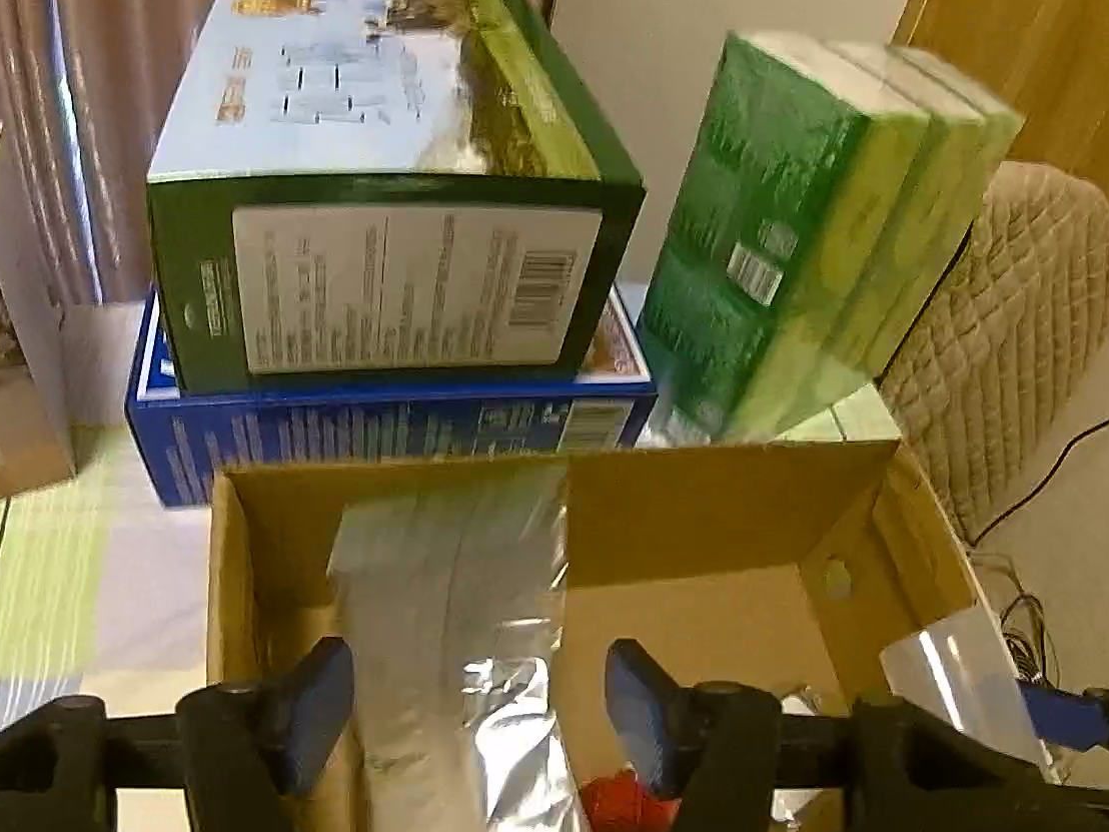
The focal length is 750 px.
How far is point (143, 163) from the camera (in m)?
1.203
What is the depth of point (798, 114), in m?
0.304
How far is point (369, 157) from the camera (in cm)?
26.6
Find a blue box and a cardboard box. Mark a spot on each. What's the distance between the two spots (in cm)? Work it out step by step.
Blue box: pixel (188, 438), depth ≈ 35.9 cm
Cardboard box: pixel (388, 175), depth ≈ 26.3 cm
Offset in the image plane ≈ 14.7 cm
Depth offset = 35.9 - 26.3 = 9.6 cm
Distance = sqrt(offset in the image plane^2 + depth offset^2) = sqrt(14.7^2 + 9.6^2) = 17.6 cm
